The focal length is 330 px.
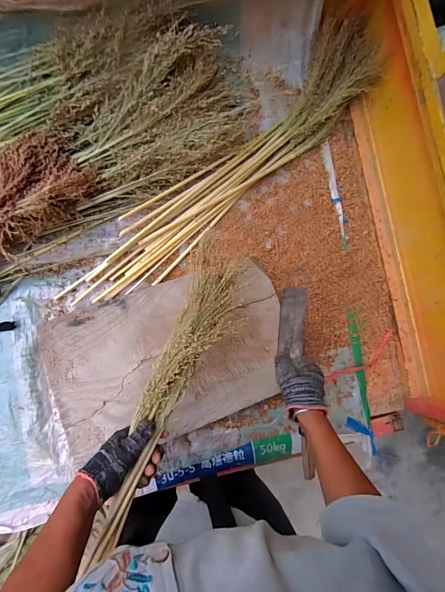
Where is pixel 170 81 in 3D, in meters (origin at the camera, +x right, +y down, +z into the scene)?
(-0.106, -0.439, 0.666)

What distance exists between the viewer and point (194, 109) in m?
0.699

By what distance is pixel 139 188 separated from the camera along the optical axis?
0.710 metres

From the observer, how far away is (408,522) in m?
0.345

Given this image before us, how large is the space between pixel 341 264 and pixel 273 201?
221 millimetres

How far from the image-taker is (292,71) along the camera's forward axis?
2.720 ft

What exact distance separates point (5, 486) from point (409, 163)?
41.51 inches

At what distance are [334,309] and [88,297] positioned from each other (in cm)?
55.1

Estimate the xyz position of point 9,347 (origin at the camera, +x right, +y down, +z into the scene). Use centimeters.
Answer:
(-42.5, 10.3, 65.0)

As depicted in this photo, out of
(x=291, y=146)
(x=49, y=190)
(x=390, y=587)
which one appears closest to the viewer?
(x=390, y=587)

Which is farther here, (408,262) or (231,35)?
(408,262)

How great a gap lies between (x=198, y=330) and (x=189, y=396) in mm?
194

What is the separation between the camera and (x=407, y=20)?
0.625m

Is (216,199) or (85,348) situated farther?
(216,199)

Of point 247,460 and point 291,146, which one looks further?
point 291,146

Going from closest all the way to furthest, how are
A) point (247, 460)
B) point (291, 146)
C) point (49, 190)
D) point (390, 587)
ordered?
point (390, 587) < point (49, 190) < point (247, 460) < point (291, 146)

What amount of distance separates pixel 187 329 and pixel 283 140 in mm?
531

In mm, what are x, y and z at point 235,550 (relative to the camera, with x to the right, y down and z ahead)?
(11, 221, 282)

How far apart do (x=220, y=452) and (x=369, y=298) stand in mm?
495

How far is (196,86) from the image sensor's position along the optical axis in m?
0.686

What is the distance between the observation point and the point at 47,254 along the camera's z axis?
68.7 centimetres

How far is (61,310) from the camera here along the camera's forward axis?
27.11 inches

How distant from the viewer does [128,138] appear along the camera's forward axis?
2.210 feet
